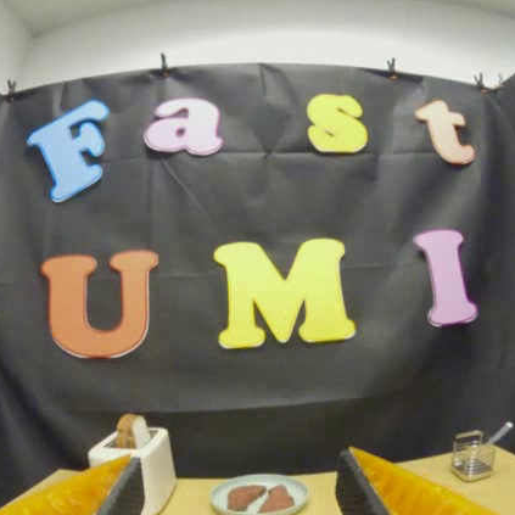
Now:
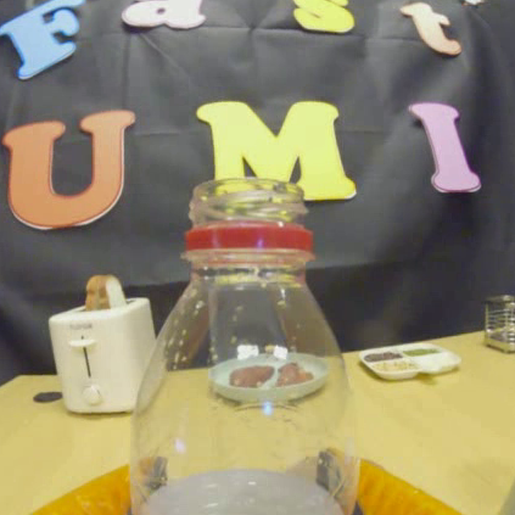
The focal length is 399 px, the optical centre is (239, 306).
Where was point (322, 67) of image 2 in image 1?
[332, 196]
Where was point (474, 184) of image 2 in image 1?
[470, 315]
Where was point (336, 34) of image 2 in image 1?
[349, 155]
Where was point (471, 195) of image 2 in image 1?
[467, 324]
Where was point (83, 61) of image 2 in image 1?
[109, 188]
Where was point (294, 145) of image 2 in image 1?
[300, 288]
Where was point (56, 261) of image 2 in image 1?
[92, 385]
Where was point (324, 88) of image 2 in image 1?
[333, 220]
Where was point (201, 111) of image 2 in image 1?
[218, 253]
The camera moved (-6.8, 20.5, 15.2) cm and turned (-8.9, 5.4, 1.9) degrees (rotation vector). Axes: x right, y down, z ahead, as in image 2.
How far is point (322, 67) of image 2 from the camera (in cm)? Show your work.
Match in image 1: (332, 196)
Lens distortion: too large to triangulate
Depth by eye ≈ 84.6 cm
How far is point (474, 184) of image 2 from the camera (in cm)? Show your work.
Match in image 1: (470, 315)
Lens distortion: too large to triangulate
Depth by eye ≈ 88.0 cm
